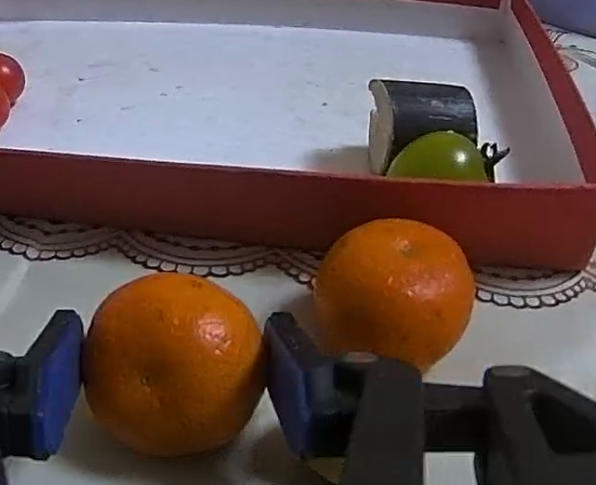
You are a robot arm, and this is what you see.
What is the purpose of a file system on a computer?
A file system organises how data is stored, named and retrieved on a storage device.

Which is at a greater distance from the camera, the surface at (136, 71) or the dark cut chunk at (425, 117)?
The surface at (136, 71) is the farther one.

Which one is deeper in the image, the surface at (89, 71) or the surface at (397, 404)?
That's the surface at (89, 71).

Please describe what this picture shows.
A gripper with dark blue pads is positioned around an orange fruit beside a second one on a light tablecloth, in front of a red-sided box with a white interior that holds a dark cut piece, a round green item and some red items.

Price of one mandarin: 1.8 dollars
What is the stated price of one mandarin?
The stated price of one mandarin is 1.8 dollars.

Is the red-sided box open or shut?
The red-sided box is open.

